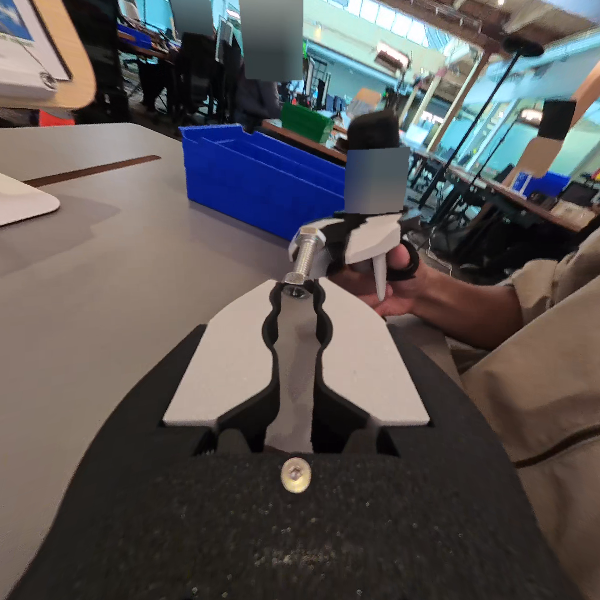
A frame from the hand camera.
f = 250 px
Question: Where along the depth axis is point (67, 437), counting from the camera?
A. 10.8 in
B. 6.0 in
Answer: B. 6.0 in

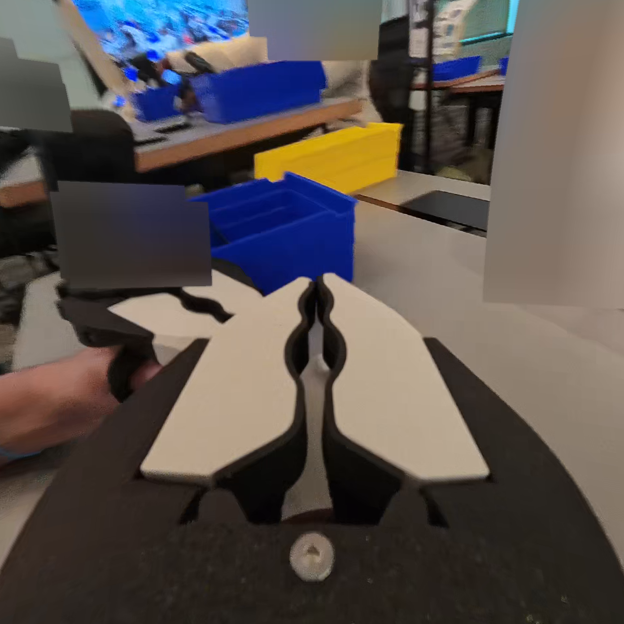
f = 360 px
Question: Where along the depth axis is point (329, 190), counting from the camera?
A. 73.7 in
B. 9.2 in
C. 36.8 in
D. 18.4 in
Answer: D. 18.4 in

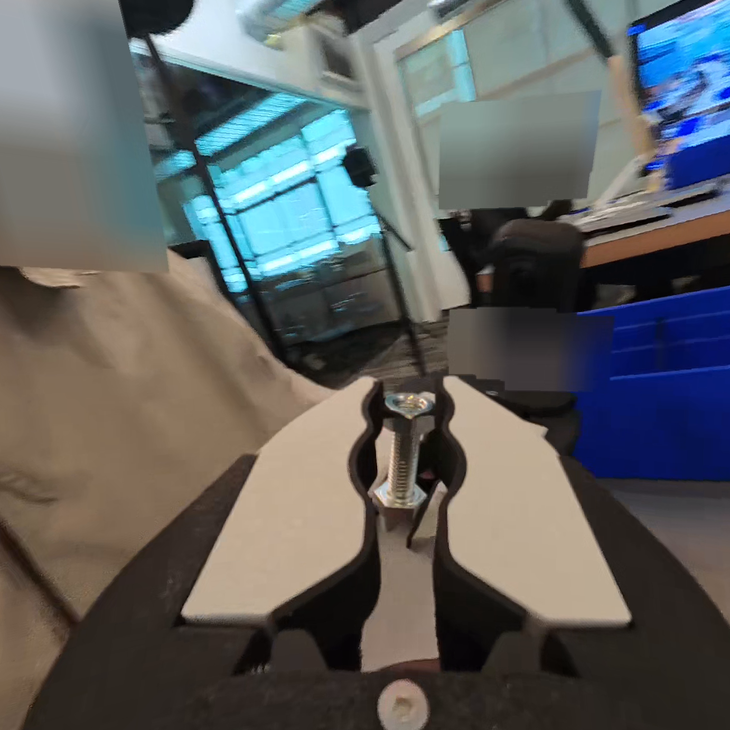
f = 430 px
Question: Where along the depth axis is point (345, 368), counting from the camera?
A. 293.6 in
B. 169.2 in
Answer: B. 169.2 in

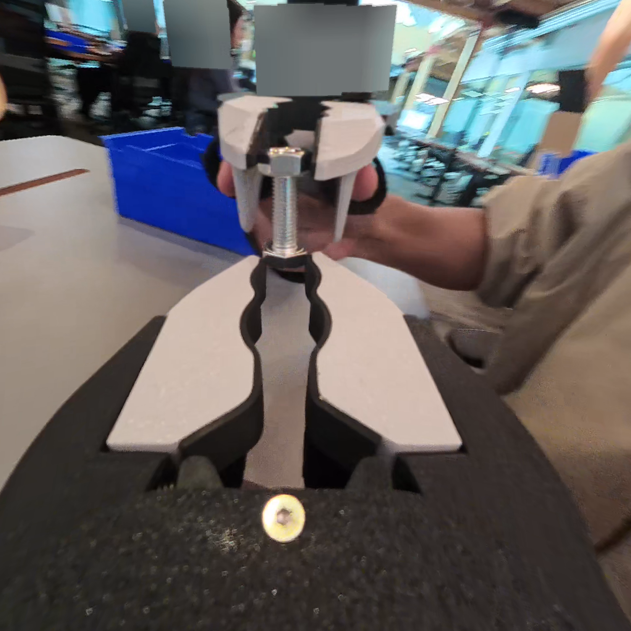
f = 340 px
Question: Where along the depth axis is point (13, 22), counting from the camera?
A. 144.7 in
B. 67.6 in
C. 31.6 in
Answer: B. 67.6 in

